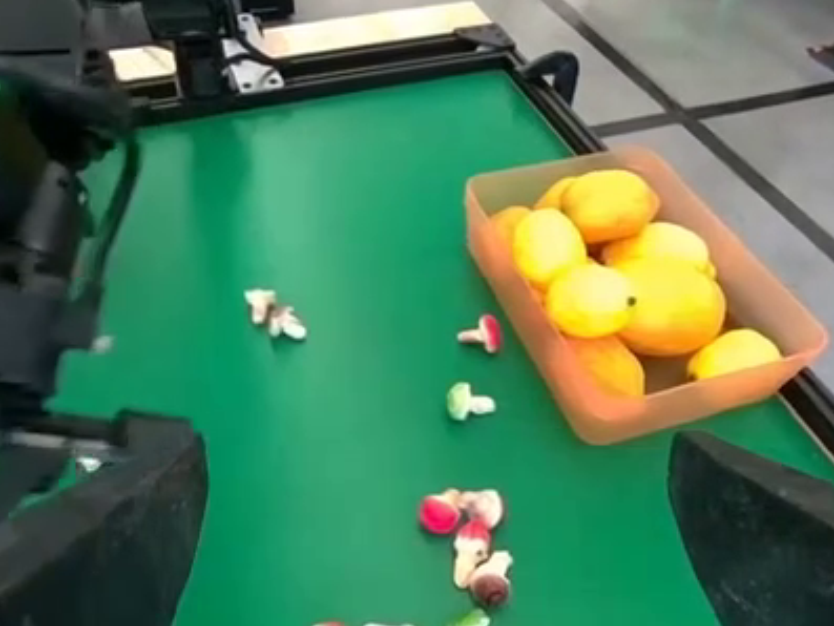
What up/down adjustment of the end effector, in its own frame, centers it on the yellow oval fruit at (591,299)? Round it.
down 8 cm
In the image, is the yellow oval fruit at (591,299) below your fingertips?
no
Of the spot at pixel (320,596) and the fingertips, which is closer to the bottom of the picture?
the spot at pixel (320,596)
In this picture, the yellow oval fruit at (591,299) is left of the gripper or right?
right
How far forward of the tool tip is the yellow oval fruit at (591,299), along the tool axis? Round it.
around 36 cm
